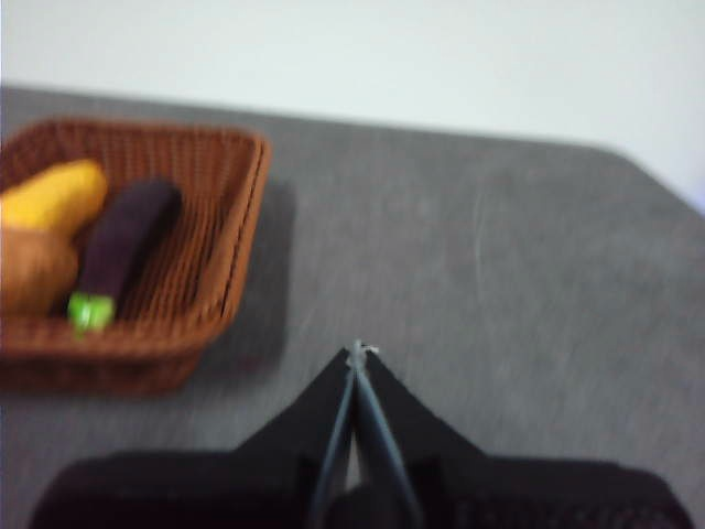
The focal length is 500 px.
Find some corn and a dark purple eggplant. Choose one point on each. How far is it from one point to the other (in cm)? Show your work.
Corn: pixel (62, 197), depth ≈ 33.5 cm
Dark purple eggplant: pixel (133, 225), depth ≈ 31.8 cm
Gap across the image ≈ 5.9 cm
Depth gap = 33.5 − 31.8 = 1.7 cm
Distance = √(gap across the image² + depth gap²) = √(5.9² + 1.7²) = 6.1 cm
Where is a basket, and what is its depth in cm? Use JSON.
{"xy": [182, 300], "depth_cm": 32.7}
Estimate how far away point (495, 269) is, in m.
0.41
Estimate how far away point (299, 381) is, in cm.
28.3
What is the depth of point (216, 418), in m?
0.26
